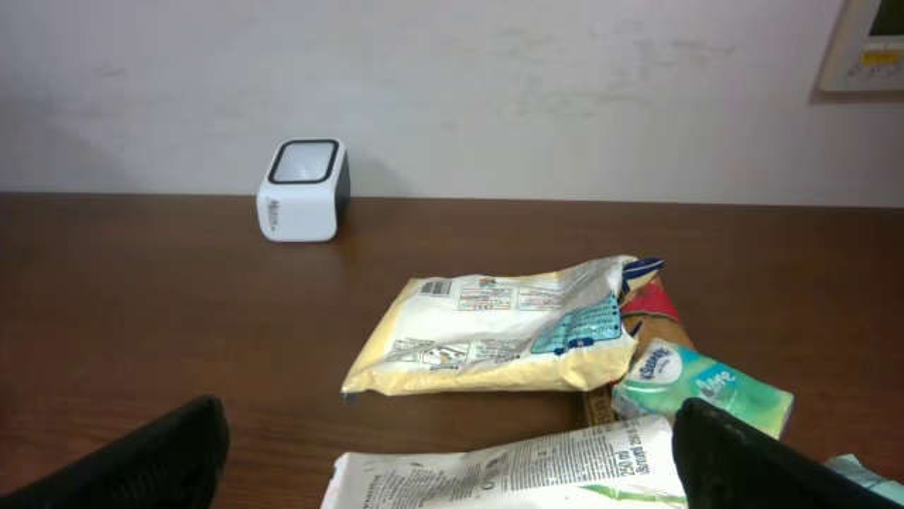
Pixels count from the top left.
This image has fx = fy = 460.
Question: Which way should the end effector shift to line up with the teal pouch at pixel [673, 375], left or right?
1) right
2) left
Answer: 1)

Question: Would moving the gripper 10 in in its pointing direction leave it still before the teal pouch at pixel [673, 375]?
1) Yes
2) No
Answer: 2)

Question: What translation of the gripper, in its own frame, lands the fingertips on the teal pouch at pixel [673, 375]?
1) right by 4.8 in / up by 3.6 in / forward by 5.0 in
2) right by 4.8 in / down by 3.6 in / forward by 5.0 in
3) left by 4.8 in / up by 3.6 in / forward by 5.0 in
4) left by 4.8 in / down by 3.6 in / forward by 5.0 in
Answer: 2)

